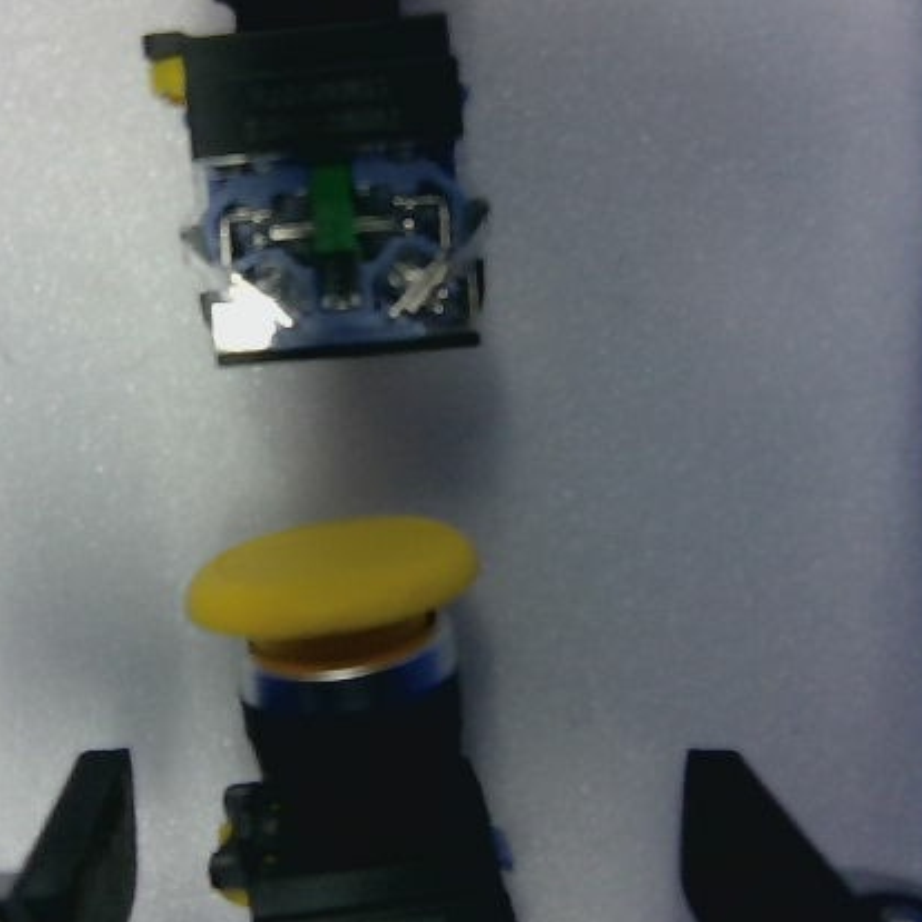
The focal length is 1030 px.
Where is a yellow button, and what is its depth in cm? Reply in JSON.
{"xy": [321, 580], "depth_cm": 13.4}
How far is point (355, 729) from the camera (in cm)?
13.0
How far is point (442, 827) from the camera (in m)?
0.134
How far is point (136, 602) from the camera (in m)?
0.159
